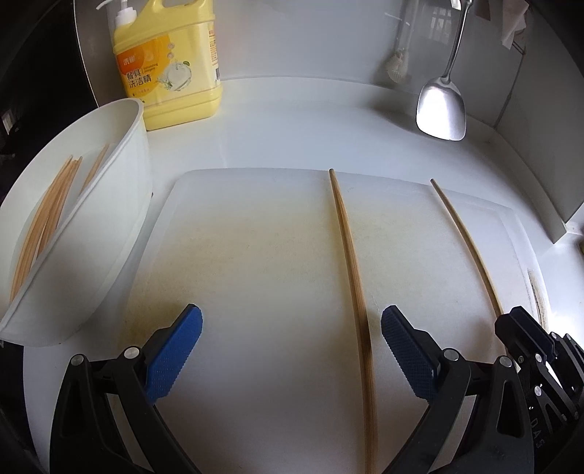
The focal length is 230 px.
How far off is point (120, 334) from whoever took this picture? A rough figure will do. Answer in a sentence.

Looking through the camera, point (120, 334) is about 103 millimetres away.

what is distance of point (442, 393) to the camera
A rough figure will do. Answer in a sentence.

Measured from the camera, point (442, 393) is 45 millimetres away.

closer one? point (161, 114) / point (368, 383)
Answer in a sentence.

Of the two, point (161, 114) and point (368, 383), the one nearest the camera is point (368, 383).

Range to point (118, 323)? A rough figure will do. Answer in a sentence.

Point (118, 323) appears at a camera distance of 113 millimetres.

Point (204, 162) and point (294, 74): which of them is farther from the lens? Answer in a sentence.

Measured from the camera, the farther of point (204, 162) and point (294, 74) is point (294, 74).

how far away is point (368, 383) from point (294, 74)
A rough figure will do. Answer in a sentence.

Point (294, 74) and point (368, 383) sit about 378 millimetres from each other.

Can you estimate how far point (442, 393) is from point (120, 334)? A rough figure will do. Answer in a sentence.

As the crow flies, point (120, 334) to point (442, 393) is 166 millimetres.

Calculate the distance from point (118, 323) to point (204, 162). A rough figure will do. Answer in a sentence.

A straight line from point (118, 323) to point (204, 162) would be 167 millimetres long.

